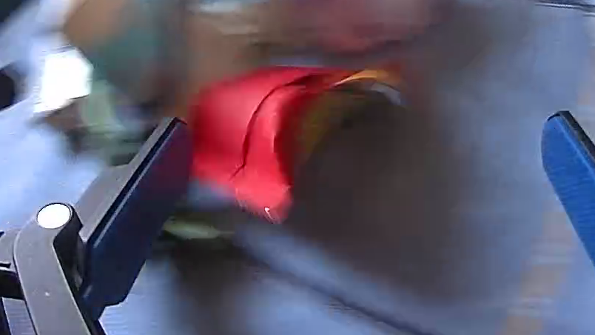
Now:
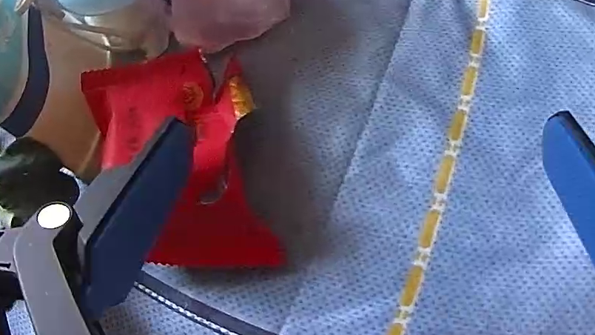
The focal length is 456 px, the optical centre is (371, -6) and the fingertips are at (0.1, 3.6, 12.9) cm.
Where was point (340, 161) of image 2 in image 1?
[475, 161]
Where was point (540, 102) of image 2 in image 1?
out of view
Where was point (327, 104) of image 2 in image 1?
[463, 106]
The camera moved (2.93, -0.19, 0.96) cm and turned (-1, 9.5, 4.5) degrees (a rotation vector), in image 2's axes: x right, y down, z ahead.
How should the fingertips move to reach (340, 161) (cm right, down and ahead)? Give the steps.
Same point in image 1: (475, 161)
Lens distortion: too large to triangulate
Estimated depth ~ 16.0 cm
Right of the camera ~ -1.2 cm
Down from the camera ~ 6.1 cm
From the fingertips = (right, down, depth) - fingertips = (-1.2, 6.1, 16.0) - (0.1, 3.6, 12.9) = (-1.3, 2.5, 3.1) cm
Would the fingertips close on that exact spot? no
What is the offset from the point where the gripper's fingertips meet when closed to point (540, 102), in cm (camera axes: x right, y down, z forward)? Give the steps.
Same point in image 1: out of view, so can't triangulate
Estimated depth ~ 16.2 cm
Right of the camera ~ 6.5 cm
Down from the camera ~ 4.1 cm
From the fingertips = (right, down, depth) - fingertips = (6.5, 4.1, 16.2) - (0.1, 3.6, 12.9) = (6.4, 0.5, 3.3) cm
Would the fingertips close on that exact spot? no
